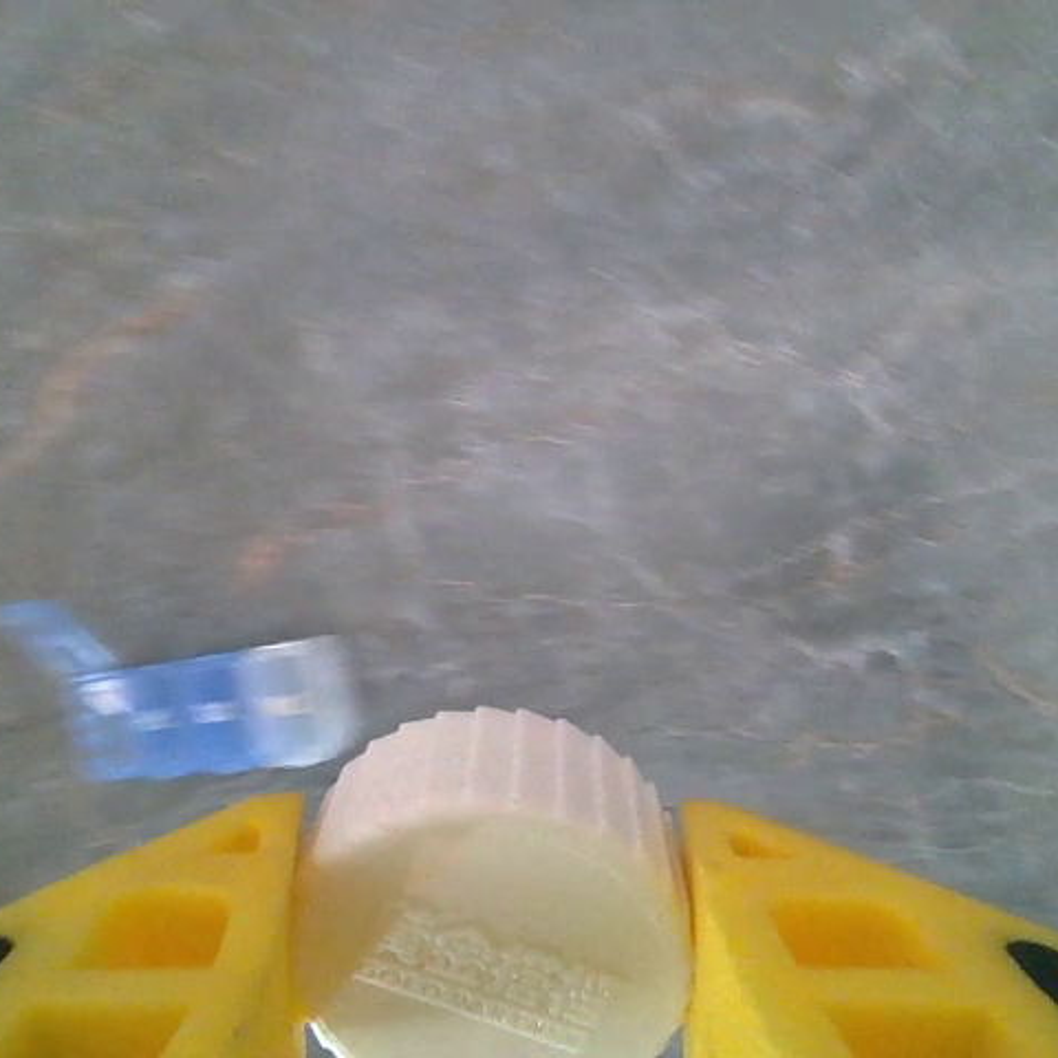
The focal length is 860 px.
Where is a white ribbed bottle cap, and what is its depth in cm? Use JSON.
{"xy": [492, 909], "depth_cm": 7.5}
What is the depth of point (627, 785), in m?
0.082
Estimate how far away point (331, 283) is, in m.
0.290
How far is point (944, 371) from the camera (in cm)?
22.3
